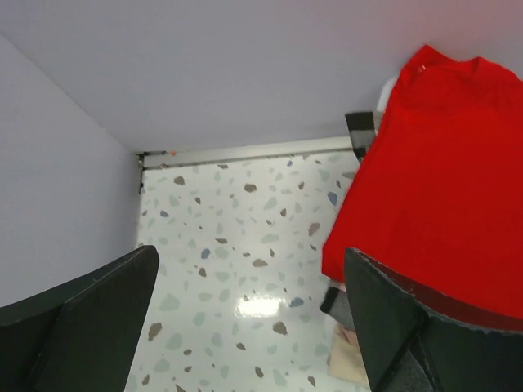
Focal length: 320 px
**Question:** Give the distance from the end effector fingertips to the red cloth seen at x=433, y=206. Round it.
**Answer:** 25 cm

